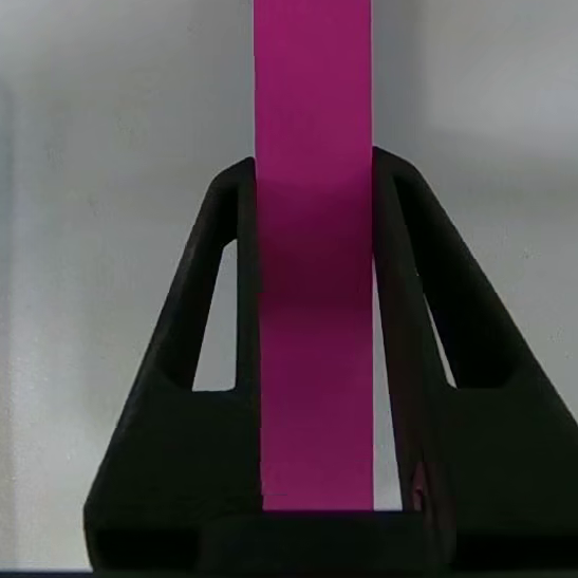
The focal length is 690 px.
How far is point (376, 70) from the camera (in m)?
0.129
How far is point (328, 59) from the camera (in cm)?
11.3
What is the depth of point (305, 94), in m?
0.114
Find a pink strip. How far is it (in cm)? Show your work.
Position in the image: (313, 85)
Edge pixels: (255, 188), (372, 187)
Span in the image = √((372 − 255)² + (188 − 187)²) = 117 px
Real span ≈ 1.9 cm
Depth = focal length × real span ÷ span in the image = 690 × 1.9 ÷ 117 = 11.2 cm
